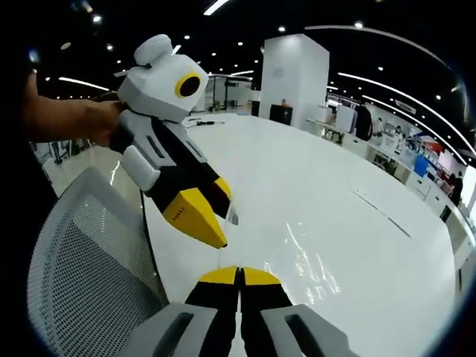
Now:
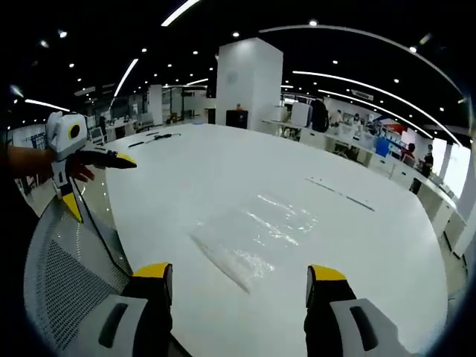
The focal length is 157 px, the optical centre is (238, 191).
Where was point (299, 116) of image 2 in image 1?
[343, 120]
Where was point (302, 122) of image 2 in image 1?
[345, 127]
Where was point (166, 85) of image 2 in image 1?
[210, 73]
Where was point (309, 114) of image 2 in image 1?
[353, 119]
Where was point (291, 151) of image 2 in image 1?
[335, 156]
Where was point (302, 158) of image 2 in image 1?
[347, 166]
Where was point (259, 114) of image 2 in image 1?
[304, 112]
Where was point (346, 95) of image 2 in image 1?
[389, 105]
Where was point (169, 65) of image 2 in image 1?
[213, 54]
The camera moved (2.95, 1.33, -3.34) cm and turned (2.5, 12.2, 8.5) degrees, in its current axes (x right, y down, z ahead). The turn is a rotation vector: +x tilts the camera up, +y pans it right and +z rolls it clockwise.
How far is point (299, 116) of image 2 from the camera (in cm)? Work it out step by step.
Match in image 1: (343, 120)
Lens distortion: too large to triangulate
Depth ≈ 214.3 cm
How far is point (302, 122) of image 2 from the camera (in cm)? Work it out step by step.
Match in image 1: (345, 127)
Lens distortion: too large to triangulate
Depth ≈ 214.9 cm
